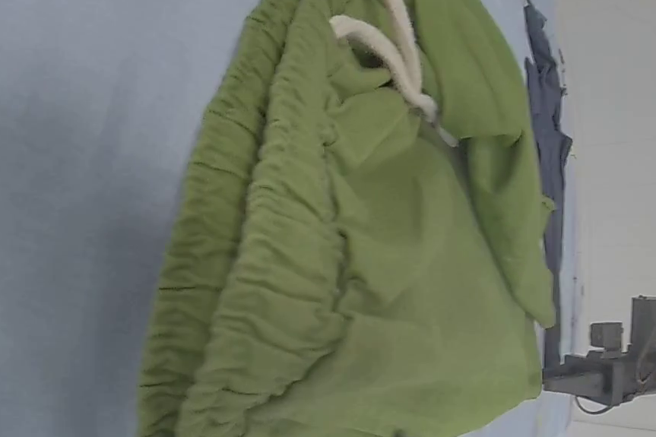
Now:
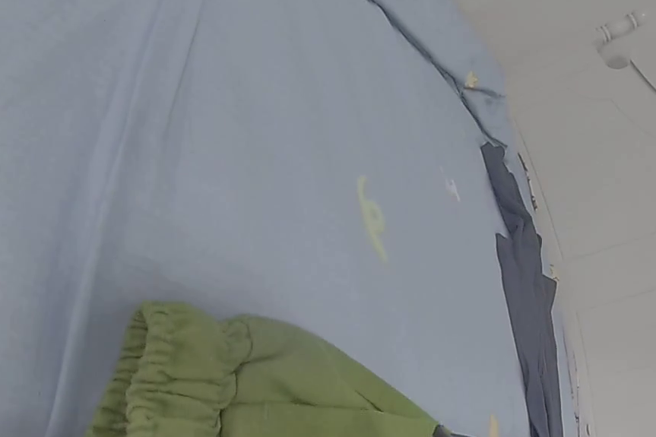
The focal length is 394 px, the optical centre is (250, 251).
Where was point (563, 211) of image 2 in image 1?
[590, 105]
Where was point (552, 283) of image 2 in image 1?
[568, 140]
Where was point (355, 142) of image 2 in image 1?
out of view
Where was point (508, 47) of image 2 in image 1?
out of view
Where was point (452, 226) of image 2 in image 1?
[492, 9]
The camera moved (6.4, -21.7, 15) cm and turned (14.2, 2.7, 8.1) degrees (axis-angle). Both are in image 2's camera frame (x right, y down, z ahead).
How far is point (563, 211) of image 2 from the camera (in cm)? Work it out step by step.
Match in image 1: (590, 105)
Lens distortion: too large to triangulate
Estimated depth: about 86.9 cm
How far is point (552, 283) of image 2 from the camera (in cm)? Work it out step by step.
Match in image 1: (568, 140)
Lens distortion: too large to triangulate
Estimated depth: about 64.5 cm
